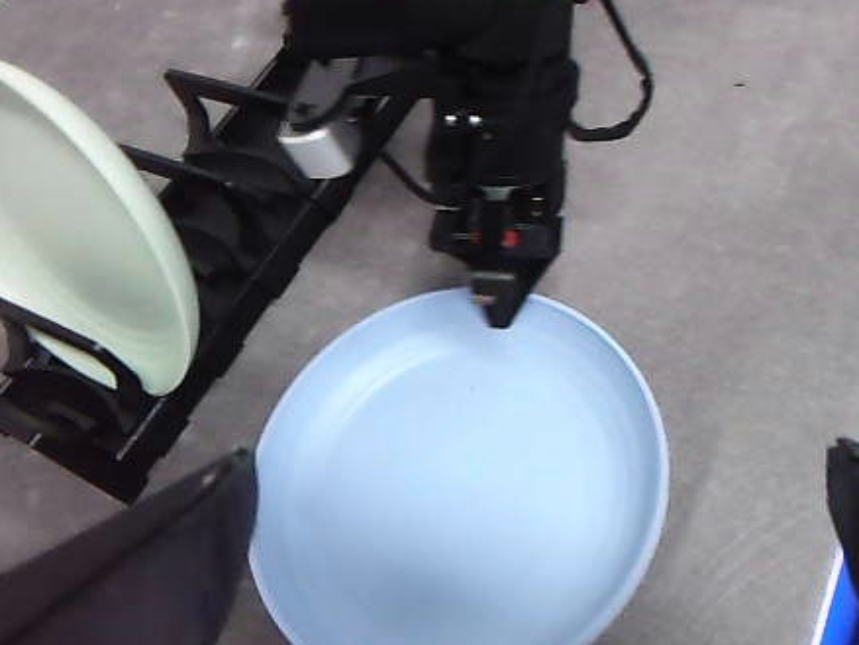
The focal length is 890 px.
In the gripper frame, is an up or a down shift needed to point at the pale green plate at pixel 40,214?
down

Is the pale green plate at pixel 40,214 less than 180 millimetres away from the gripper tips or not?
no

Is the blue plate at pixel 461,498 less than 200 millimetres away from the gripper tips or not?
no

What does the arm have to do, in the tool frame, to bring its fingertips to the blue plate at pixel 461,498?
40 millimetres left, then 174 millimetres down, then 257 millimetres forward

